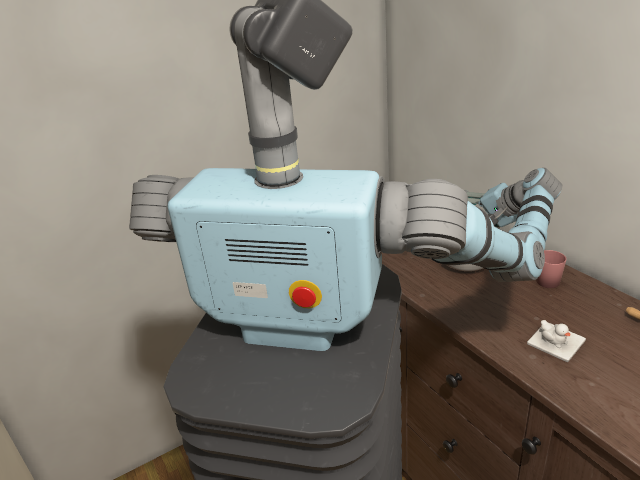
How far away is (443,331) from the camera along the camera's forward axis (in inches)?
49.85

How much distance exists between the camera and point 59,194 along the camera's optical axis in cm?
140.2

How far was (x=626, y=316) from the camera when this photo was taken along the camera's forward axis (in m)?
1.200

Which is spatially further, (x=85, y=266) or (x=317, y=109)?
(x=317, y=109)

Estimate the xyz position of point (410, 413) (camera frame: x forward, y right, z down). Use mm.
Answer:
(1555, 267, 512)

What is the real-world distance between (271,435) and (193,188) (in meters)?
0.349

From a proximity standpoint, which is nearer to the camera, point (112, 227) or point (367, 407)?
point (367, 407)

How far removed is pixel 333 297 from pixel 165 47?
99.5 centimetres

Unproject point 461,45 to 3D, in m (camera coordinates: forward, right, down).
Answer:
(1.477, 0.396, -0.545)

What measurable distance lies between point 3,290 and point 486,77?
1.432 m

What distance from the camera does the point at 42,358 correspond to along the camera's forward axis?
1.557 metres

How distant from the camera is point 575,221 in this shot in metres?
1.343

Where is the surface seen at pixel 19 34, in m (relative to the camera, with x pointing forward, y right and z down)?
(1.219, -0.695, -0.475)

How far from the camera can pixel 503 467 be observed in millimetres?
1237

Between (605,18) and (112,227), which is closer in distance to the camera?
(605,18)

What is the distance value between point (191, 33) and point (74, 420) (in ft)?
4.106

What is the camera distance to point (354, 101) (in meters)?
1.778

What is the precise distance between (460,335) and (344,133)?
878 mm

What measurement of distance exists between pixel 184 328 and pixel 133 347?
0.561ft

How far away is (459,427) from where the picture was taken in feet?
4.417

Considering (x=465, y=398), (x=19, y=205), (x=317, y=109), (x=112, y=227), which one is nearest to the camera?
(x=465, y=398)

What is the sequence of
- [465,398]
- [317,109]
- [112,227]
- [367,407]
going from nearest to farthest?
[367,407]
[465,398]
[112,227]
[317,109]

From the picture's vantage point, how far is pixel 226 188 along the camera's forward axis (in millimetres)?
727
